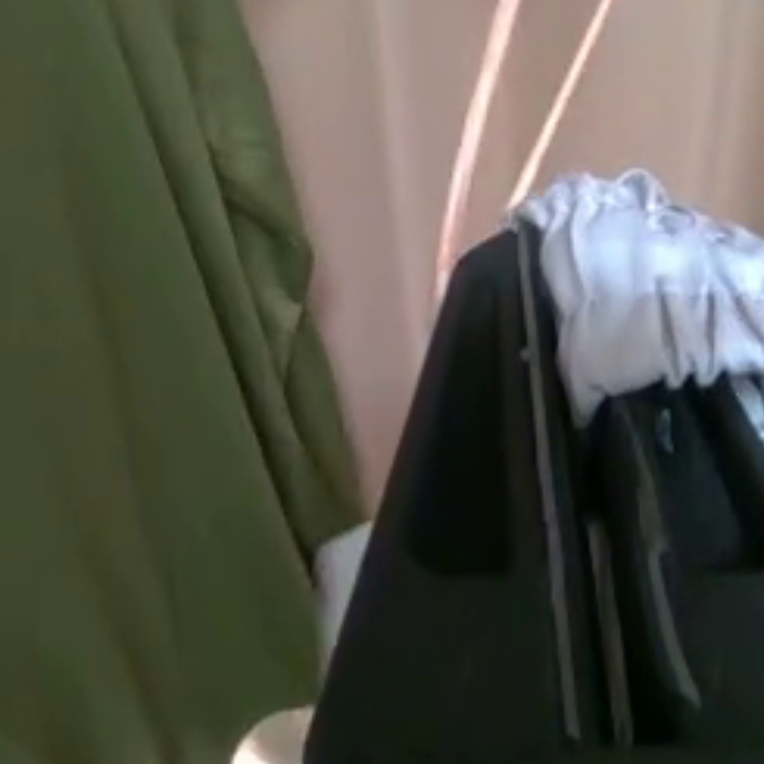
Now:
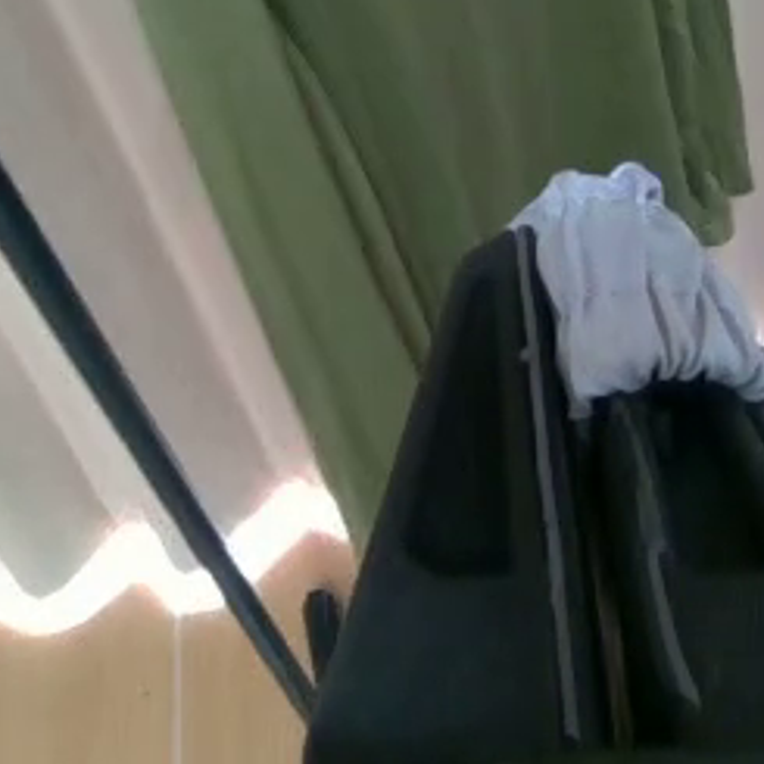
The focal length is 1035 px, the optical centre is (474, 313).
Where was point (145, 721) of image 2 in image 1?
out of view
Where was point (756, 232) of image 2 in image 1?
hidden
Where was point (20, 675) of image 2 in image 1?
out of view
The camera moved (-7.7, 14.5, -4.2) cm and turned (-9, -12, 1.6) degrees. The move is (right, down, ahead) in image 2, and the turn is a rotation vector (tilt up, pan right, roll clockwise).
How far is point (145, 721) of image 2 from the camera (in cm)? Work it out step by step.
In image 1: out of view, so can't triangulate
Depth ≈ 108.6 cm
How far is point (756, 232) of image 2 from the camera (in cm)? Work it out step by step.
In image 1: hidden, so can't triangulate
Depth ≈ 106.5 cm
